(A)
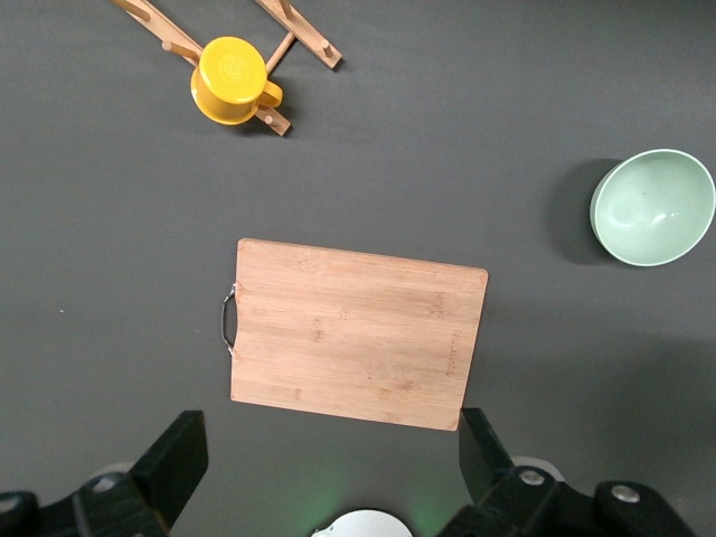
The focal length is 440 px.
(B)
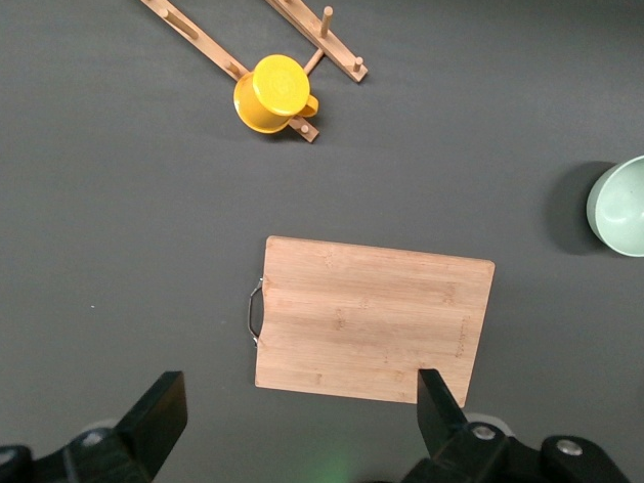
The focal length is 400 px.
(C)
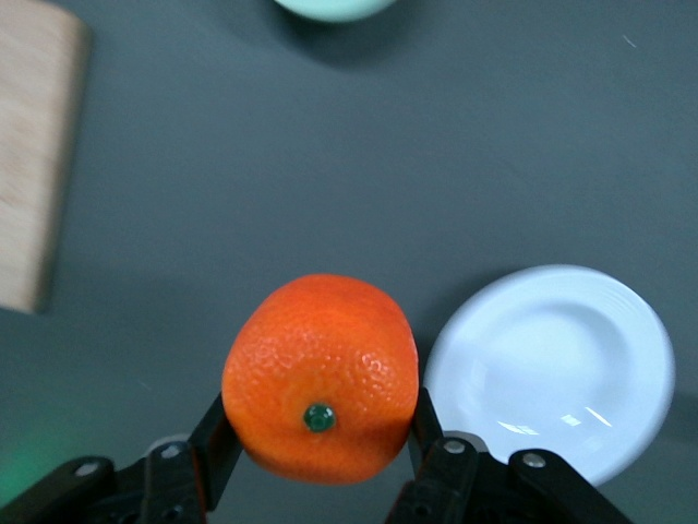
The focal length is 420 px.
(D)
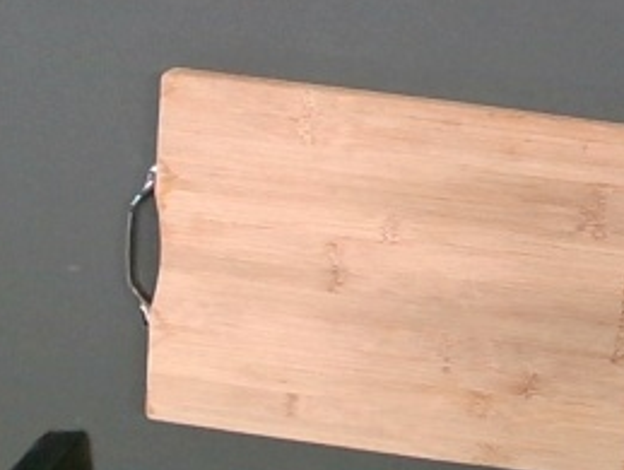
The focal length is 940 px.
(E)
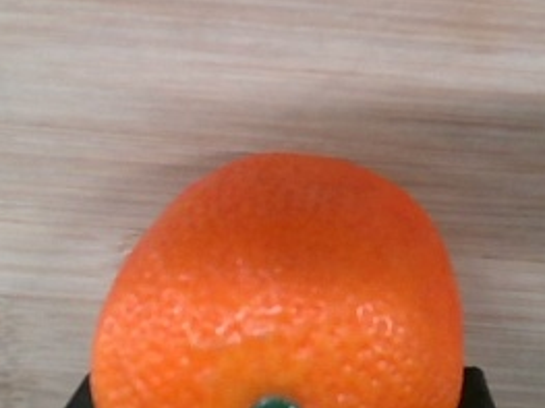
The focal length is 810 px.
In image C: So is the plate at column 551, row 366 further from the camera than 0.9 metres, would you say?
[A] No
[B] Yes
[A] No
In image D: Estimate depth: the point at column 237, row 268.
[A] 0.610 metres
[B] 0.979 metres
[A] 0.610 metres
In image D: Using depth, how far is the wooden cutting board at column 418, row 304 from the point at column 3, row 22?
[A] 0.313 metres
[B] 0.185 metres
[A] 0.313 metres
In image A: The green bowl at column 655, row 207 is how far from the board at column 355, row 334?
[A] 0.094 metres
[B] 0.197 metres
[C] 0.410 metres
[C] 0.410 metres
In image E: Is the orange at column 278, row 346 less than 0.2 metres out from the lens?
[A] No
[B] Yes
[B] Yes
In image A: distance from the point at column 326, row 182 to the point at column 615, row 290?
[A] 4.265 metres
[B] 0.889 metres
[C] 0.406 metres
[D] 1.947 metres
[C] 0.406 metres
